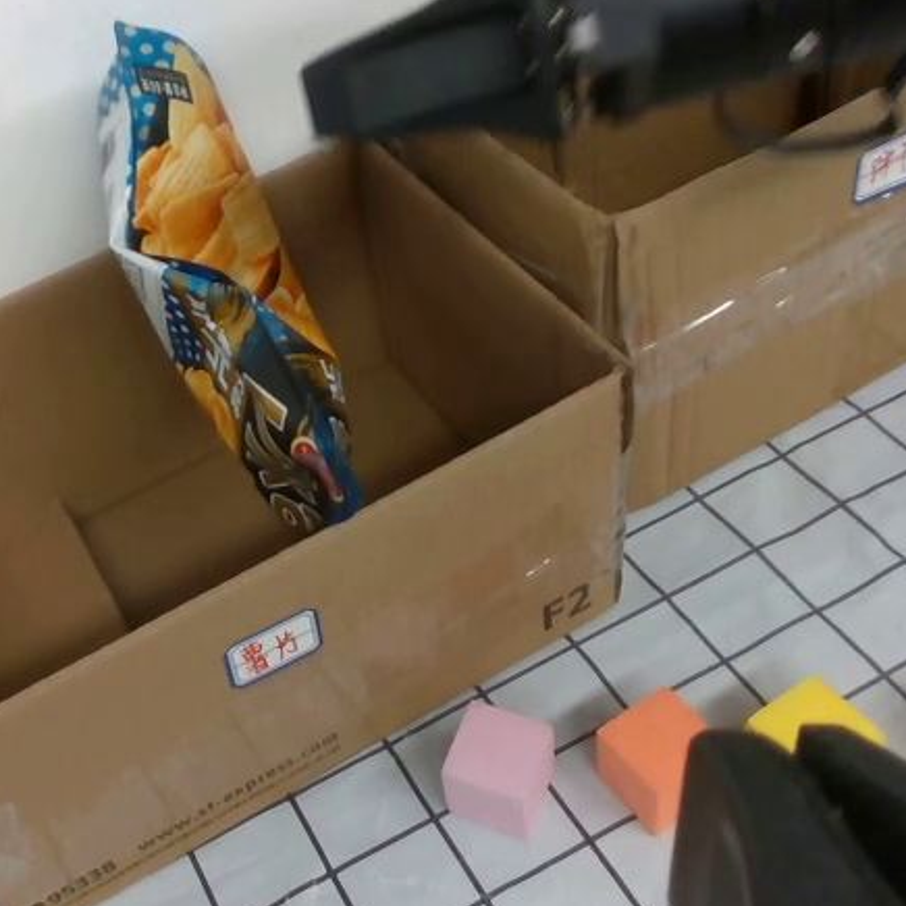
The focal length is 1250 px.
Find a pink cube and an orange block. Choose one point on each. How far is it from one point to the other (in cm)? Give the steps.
Pink cube: pixel (501, 757), depth ≈ 50.5 cm
Orange block: pixel (645, 744), depth ≈ 50.0 cm
Difference in the image plane ≈ 5.6 cm
Depth difference = 50.5 - 50.0 = 0.5 cm
Total distance = √(difference in the image plane² + depth difference²) = √(5.6² + 0.5²) = 5.6 cm
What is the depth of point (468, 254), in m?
0.54
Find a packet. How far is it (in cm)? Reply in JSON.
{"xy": [196, 242], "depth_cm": 47.7}
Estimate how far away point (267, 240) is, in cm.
50.3
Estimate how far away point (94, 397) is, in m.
0.61
